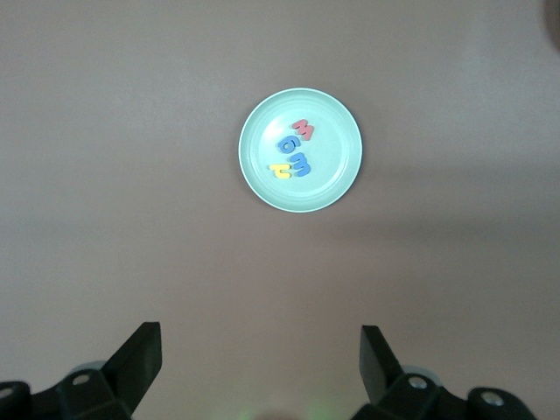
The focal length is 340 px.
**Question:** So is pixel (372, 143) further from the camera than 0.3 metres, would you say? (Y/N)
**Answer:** Y.

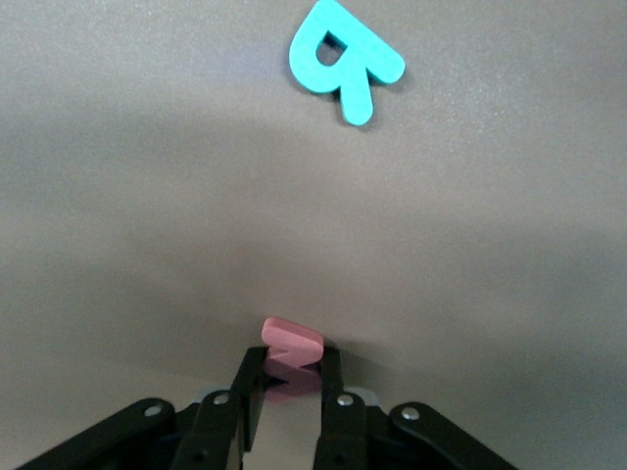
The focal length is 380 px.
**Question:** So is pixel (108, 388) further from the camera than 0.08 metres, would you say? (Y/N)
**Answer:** Y.

